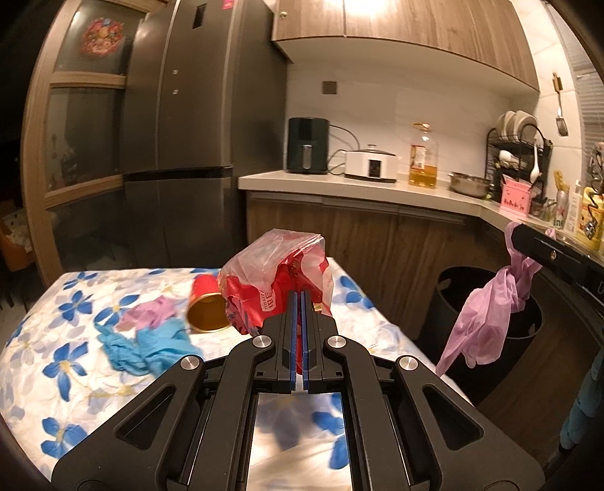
What's the distance to the steel bowl near <470, 184> from the camera position?
Answer:
The steel bowl near <470, 184> sits about 92.4cm away.
Of the black air fryer near <308, 145> and the red cup near <205, 309>, which sits deeper in the scene?
Answer:
Probably the black air fryer.
The blue glove near <147, 347> to the oil bottle near <423, 159>, how far?
Answer:
Just about 122.1cm.
What's the z-distance of the white cooker near <372, 164> from the camera?
Answer:
Estimated at 96.2cm.
Who's closer to the camera, the oil bottle near <423, 159> or the grey fridge near <188, 132>?
Answer:
The grey fridge, I think.
Between the purple glove near <150, 313> and the point at <484, 153>, which is nearer the lens?
Answer:
The purple glove near <150, 313> is closer to the camera.
Is the blue glove near <147, 347> nearer to the point the photo was taken from than the point at <370, 379>? Reply YES or NO.
Answer:
NO.
Give me the depth of the point at <287, 63>.
Answer:
Maybe 112.6cm.
